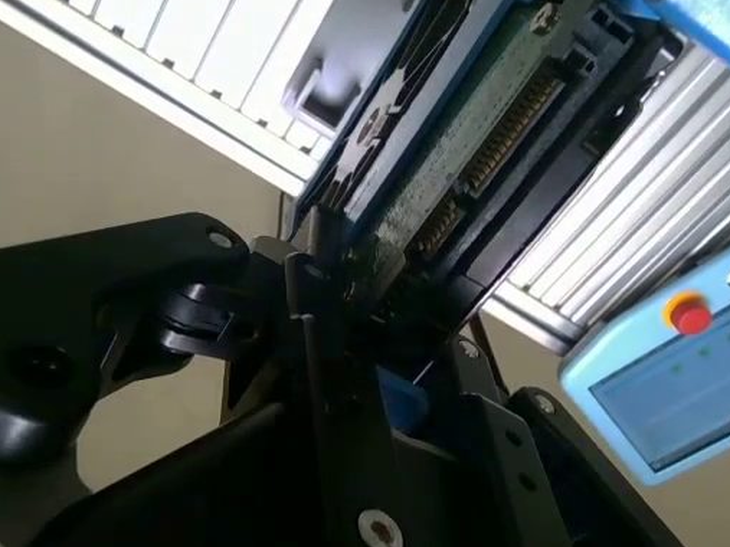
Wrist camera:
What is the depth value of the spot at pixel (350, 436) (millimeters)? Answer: Depth: 80 mm.
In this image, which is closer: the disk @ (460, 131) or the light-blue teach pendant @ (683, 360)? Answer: Going with the disk.
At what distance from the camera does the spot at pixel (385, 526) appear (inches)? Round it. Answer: About 3 in.
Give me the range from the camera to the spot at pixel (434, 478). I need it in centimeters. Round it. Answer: That's 9 cm.
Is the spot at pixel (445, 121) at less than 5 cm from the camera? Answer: nope
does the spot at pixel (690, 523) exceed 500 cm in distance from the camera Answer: nope
